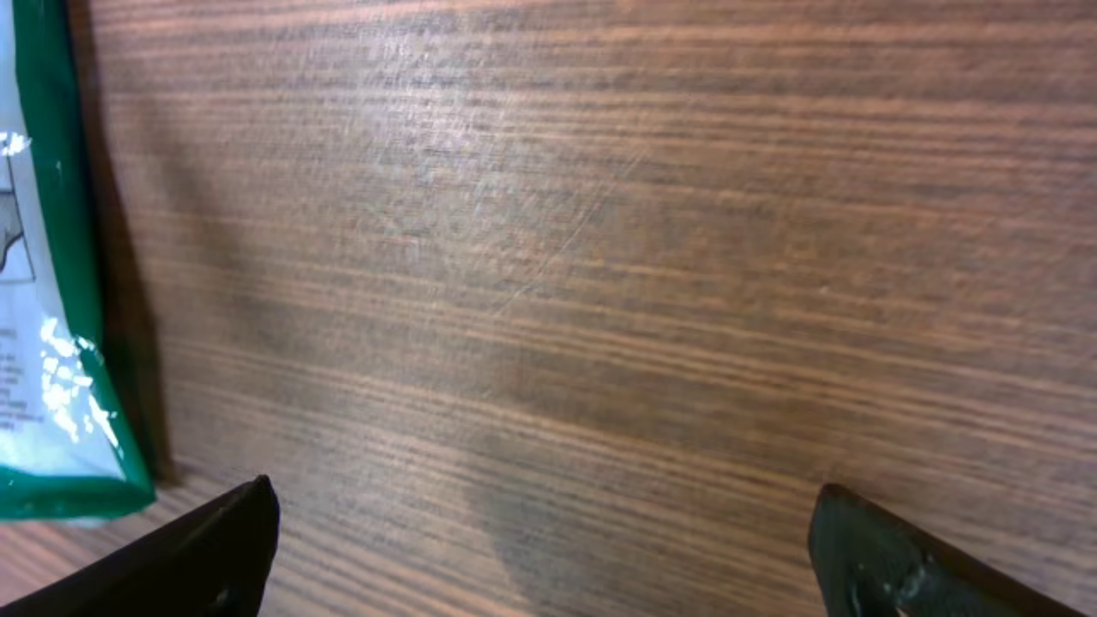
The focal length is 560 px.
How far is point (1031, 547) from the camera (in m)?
0.09
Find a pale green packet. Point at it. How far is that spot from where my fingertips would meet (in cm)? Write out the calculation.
Where the fingertips would meet: pixel (541, 511), depth ≈ 9.5 cm
Pale green packet: pixel (74, 473), depth ≈ 16.4 cm
Ahead = object depth − fingertip depth = 16.4 − 9.5 = 6.9 cm
Right of the fingertips ≈ -14.0 cm
Down from the fingertips ≈ 1.5 cm
Total distance = √(ahead² + right² + down²) = √(6.9² + (-14.0)² + 1.5²) = 15.7 cm
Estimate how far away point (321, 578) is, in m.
0.15
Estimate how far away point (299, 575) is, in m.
0.15
